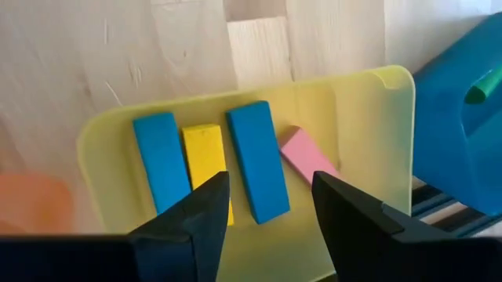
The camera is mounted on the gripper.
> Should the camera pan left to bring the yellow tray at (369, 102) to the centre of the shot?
no
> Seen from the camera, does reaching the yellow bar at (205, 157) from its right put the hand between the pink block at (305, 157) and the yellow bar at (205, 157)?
yes
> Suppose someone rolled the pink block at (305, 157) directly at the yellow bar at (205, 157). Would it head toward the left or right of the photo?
left
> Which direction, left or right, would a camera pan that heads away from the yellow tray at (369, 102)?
left
